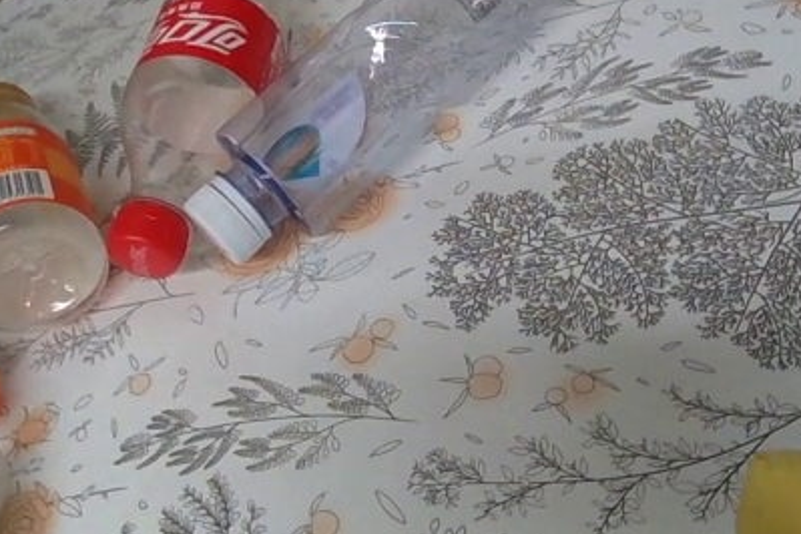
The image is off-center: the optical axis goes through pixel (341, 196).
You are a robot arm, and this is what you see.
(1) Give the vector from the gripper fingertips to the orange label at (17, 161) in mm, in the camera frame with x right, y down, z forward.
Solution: (-136, -50, 232)
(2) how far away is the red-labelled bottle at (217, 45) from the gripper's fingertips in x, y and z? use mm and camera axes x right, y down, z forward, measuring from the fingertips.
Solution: (-53, -99, 238)
